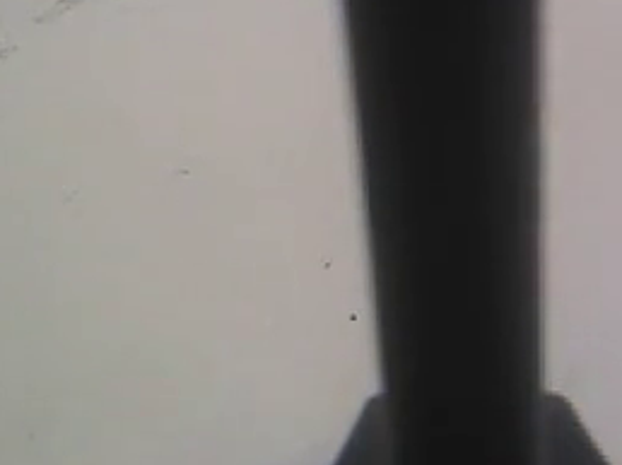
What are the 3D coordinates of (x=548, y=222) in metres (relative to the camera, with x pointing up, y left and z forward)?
(0.003, -0.073, 0.363)

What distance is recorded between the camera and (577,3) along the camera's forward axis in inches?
15.57

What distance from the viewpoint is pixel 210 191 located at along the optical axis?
43.2 centimetres

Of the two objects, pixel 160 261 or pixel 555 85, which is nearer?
pixel 555 85

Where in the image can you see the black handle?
[437,126]

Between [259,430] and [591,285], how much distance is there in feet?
0.370

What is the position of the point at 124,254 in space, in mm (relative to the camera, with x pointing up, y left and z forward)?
(-7, 66, 438)

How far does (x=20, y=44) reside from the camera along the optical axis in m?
0.518

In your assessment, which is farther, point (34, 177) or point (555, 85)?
point (34, 177)

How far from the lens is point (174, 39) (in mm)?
478

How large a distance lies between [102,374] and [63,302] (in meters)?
0.037

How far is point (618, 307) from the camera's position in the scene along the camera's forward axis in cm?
34.0

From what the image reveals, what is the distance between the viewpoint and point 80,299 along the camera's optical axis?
437mm

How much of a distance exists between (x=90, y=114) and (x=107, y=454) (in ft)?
0.473

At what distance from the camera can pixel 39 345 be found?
0.435m

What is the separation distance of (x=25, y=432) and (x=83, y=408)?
2.3cm

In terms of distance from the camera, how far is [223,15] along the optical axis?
47.2cm

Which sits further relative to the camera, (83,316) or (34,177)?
(34,177)
